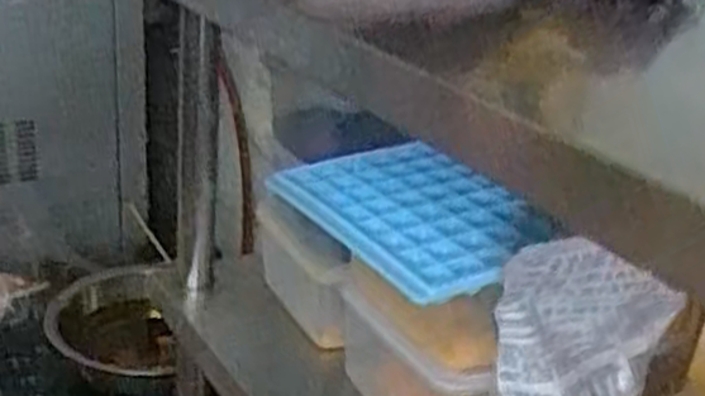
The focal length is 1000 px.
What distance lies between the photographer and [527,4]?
2.538ft

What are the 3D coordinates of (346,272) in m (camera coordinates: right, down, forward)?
(-0.006, 0.064, 0.862)

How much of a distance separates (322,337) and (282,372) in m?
0.065

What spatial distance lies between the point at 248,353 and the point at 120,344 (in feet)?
1.066

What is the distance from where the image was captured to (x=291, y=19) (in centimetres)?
79.3

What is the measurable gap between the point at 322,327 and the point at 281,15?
27.0 cm

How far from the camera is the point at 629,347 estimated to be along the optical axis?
2.382 ft

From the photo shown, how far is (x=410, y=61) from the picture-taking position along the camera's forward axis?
847mm

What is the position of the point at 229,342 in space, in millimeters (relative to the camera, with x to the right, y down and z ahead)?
(-119, 141, 973)

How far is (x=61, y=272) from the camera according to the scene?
134.8cm

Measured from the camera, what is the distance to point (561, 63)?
77.8 cm

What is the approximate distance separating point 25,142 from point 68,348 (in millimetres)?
406

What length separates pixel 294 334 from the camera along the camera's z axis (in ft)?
3.027

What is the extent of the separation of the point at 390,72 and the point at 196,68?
17.2cm

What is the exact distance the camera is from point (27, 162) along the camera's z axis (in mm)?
1477

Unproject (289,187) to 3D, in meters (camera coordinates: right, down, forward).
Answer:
(-0.047, -0.007, 0.742)

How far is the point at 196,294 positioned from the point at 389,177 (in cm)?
29.4

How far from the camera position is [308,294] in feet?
2.992
